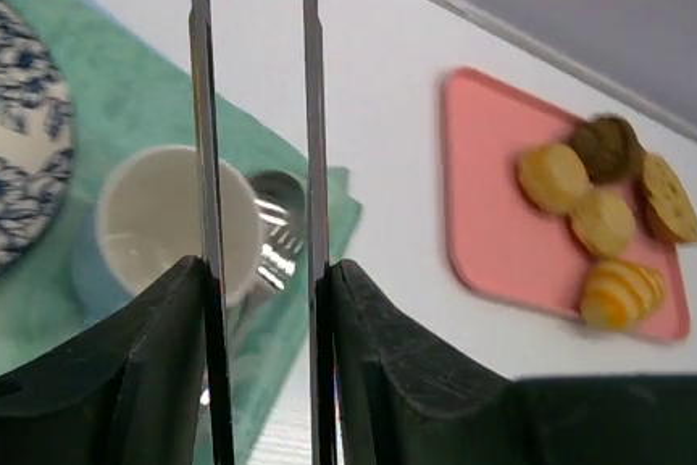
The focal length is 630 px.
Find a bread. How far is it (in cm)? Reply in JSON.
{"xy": [550, 170], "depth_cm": 55.0}
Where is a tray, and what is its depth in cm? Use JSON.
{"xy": [513, 254], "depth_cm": 54.3}
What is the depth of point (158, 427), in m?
0.097
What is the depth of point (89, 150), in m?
0.378
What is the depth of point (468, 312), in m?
0.497
